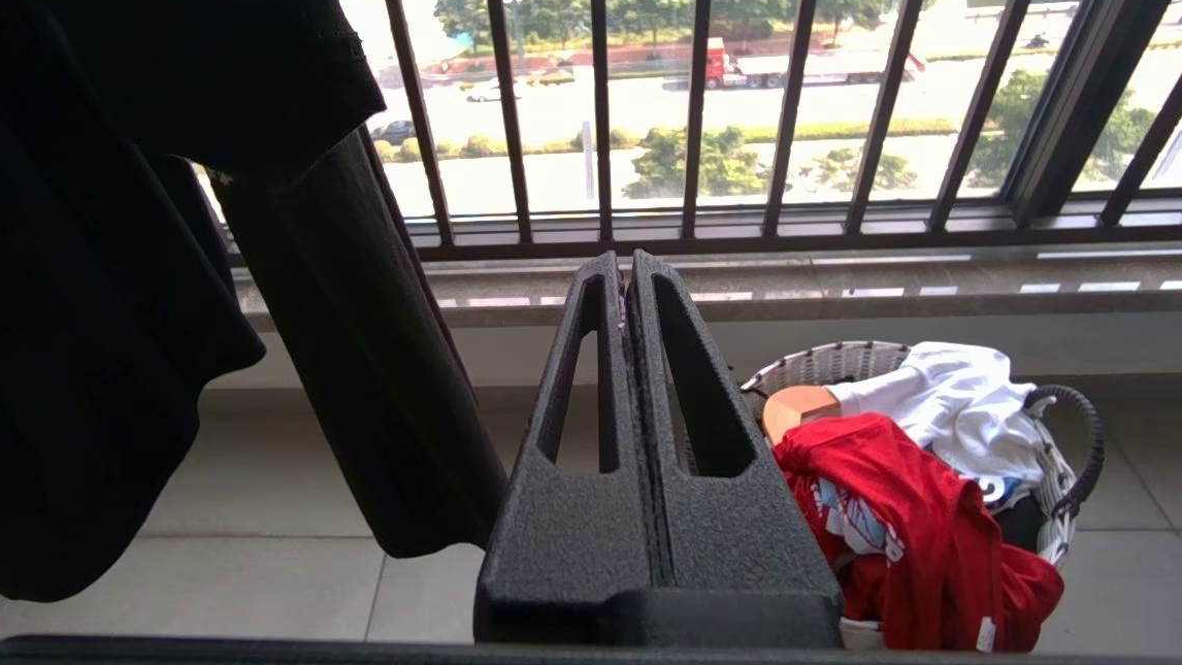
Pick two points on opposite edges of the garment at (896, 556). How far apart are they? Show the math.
Physical span ≈ 16.9 cm
Edges: (849, 617), (958, 477)
Span in pixels = √((958 - 849)² + (617 - 477)²) = 177 px
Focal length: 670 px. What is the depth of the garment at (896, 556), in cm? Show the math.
Distance from the camera = focal length · physical span / span in pixels = 670 · 16.9 / 177 = 64.0 cm
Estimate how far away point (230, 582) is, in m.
1.043
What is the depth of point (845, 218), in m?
1.031
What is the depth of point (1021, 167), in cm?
100.6
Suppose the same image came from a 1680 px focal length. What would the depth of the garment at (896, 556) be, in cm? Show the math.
Distance from the camera = focal length · physical span / span in pixels = 1680 · 16.9 / 177 = 160.4 cm
